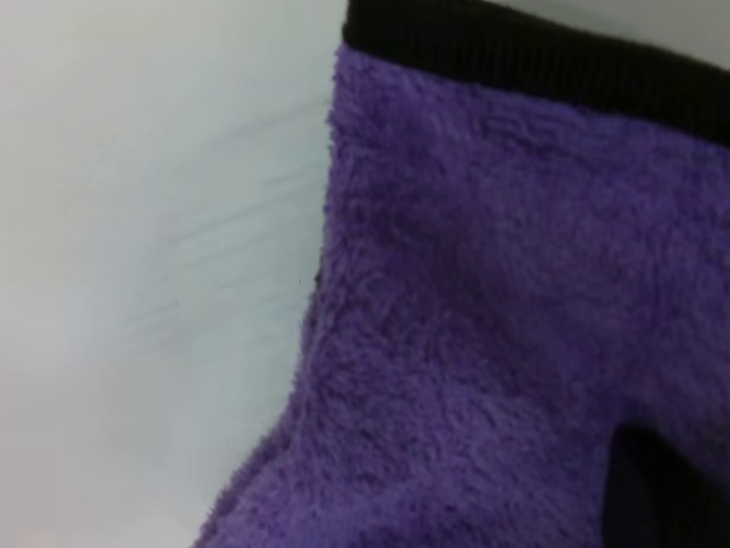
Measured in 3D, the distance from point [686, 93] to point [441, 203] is 40 millimetres.
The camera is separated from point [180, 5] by 135 millimetres.
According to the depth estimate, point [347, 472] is 128 millimetres from the camera.
